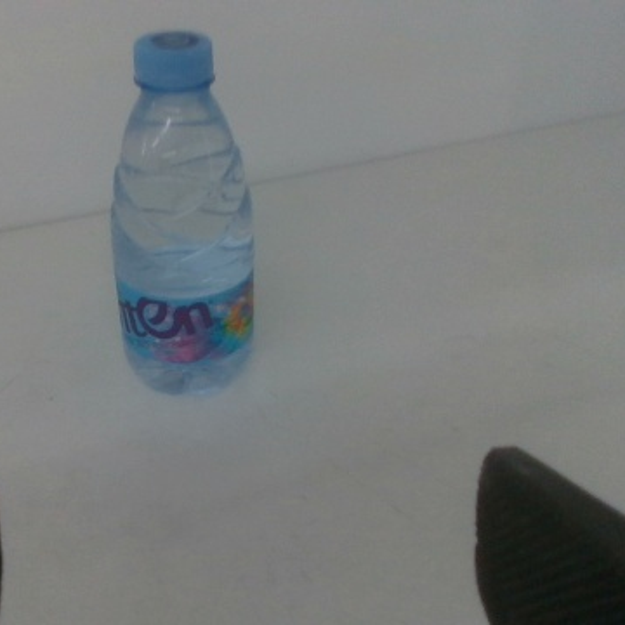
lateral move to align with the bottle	Left by 0.016m
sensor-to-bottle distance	0.327m
